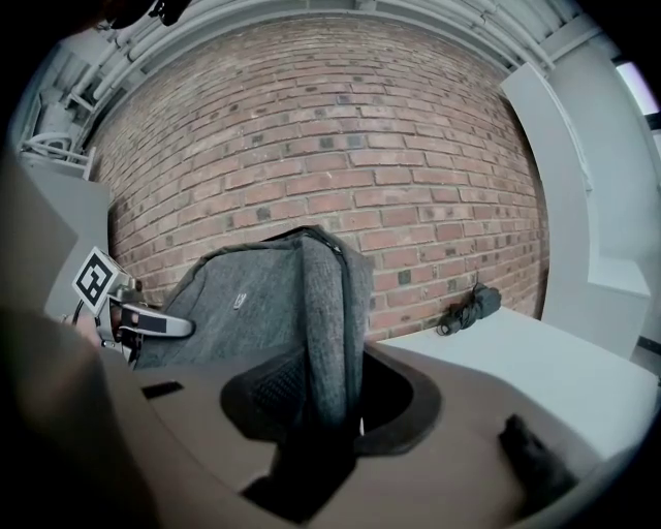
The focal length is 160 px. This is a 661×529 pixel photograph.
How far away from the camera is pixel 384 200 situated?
15.90 inches

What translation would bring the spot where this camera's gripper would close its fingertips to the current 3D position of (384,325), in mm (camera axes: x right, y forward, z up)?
(162, 336, -132)

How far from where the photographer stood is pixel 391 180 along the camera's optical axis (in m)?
0.40

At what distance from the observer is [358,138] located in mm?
380

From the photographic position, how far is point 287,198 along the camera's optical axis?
39.3cm

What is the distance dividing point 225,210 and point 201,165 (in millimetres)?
196

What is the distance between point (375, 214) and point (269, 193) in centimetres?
29.5

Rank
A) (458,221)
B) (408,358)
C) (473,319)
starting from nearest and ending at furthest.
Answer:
(408,358)
(473,319)
(458,221)

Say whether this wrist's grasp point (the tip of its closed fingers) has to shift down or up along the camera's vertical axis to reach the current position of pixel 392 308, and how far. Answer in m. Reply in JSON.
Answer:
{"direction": "down", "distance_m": 0.077}

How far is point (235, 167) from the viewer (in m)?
0.37

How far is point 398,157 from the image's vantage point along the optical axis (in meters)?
0.39

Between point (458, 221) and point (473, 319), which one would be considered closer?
point (473, 319)

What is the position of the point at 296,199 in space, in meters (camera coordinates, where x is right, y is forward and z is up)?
(-0.098, 0.394, 0.173)

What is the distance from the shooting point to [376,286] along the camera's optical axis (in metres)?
0.43

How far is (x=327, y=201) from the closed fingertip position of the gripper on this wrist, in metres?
0.36

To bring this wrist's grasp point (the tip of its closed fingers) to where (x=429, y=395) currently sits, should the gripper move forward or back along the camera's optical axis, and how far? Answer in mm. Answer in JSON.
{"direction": "back", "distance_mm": 62}

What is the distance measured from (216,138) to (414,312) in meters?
0.85

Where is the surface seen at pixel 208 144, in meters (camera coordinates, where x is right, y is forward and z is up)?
(-0.411, 0.352, 0.396)

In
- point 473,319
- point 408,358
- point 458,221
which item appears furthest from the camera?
point 458,221

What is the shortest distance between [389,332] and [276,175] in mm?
566

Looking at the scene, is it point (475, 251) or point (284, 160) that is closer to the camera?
point (284, 160)

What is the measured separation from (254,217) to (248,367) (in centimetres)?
41.0

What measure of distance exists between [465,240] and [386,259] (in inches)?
11.87

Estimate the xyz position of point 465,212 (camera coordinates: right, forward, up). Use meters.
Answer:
(0.444, 0.420, 0.177)

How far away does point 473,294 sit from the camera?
0.40m

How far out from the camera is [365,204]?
0.40 meters
